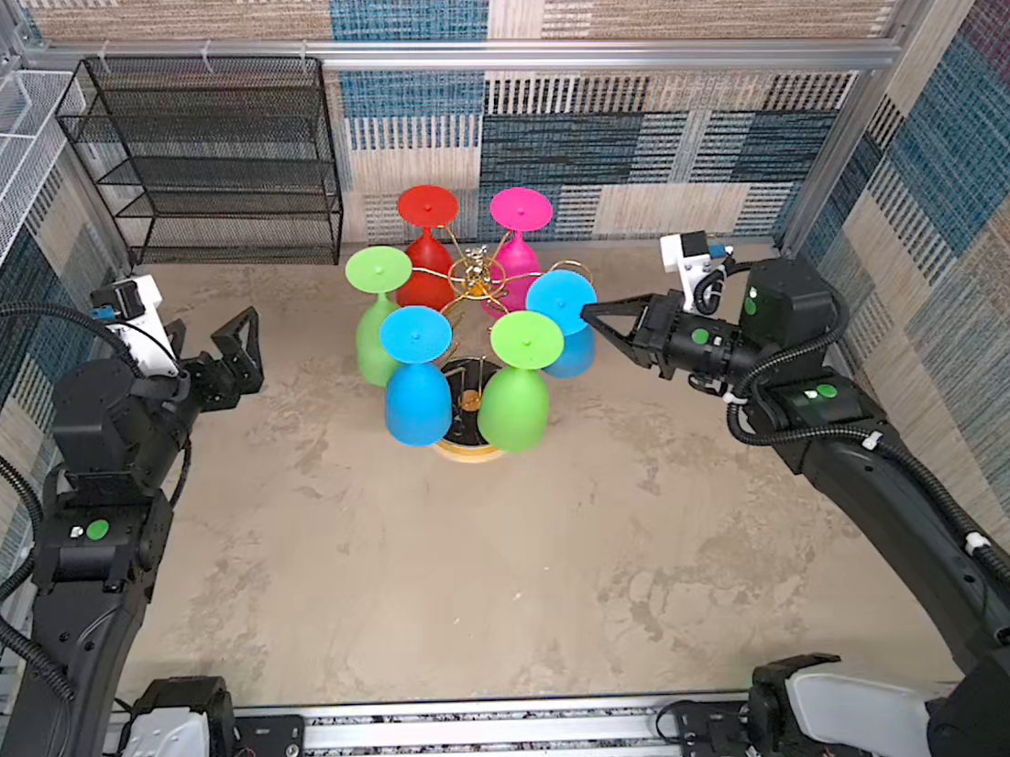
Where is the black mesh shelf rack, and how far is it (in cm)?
(214, 160), 113.0 cm
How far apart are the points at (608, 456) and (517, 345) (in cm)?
35.5
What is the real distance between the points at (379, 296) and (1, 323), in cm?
52.1
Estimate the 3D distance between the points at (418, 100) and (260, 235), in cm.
39.2
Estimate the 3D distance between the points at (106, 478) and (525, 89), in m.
0.787
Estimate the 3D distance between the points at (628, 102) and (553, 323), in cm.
49.8
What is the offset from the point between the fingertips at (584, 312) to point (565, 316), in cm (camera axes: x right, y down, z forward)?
-2.1, 0.5, -0.3
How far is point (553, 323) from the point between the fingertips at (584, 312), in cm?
4.3
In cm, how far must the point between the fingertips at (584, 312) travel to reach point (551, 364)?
8.3
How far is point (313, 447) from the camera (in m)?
0.985
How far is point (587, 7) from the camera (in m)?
0.933
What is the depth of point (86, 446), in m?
0.496
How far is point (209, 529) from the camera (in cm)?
91.4
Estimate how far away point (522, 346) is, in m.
0.717
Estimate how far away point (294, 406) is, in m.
1.030
